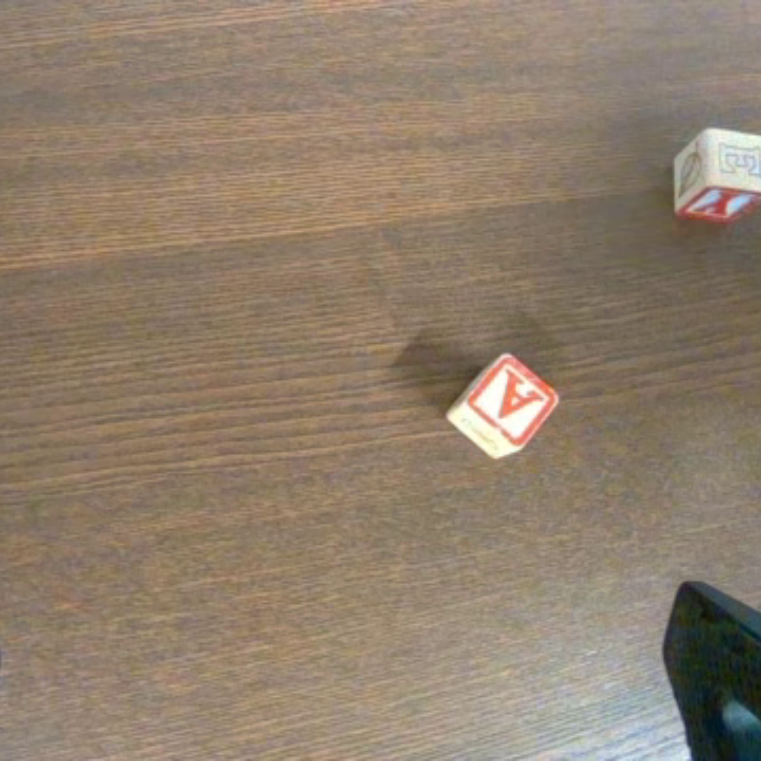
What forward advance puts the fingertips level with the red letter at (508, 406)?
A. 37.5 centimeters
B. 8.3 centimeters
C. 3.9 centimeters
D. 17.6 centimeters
D.
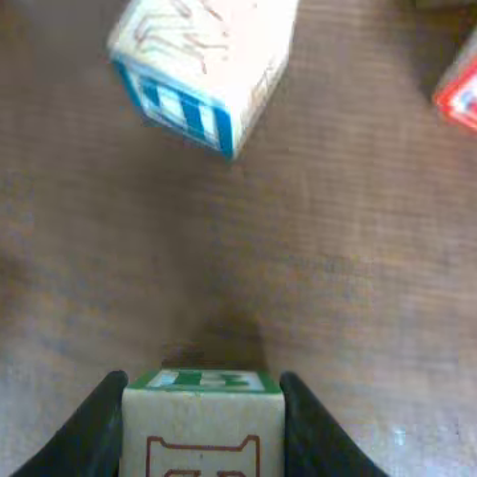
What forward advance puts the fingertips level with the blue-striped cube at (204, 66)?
2.0 centimeters
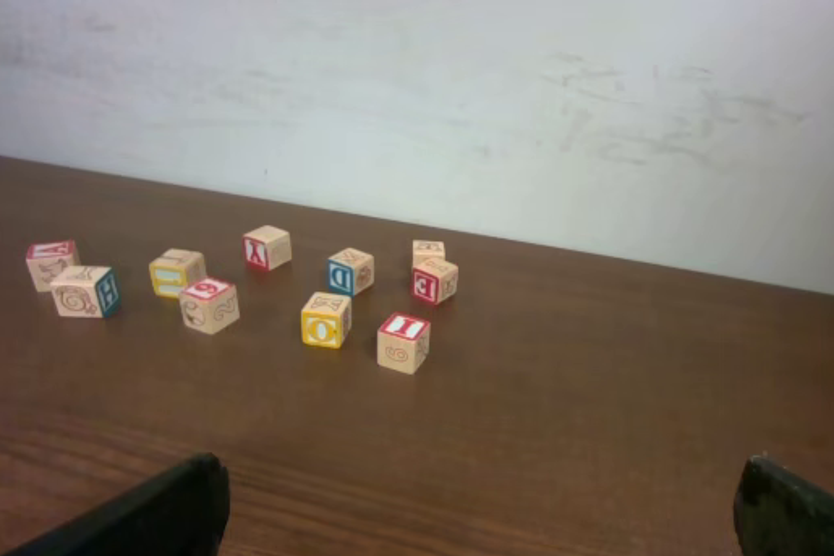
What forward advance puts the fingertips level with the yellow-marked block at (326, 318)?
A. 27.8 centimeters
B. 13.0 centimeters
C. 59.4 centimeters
A.
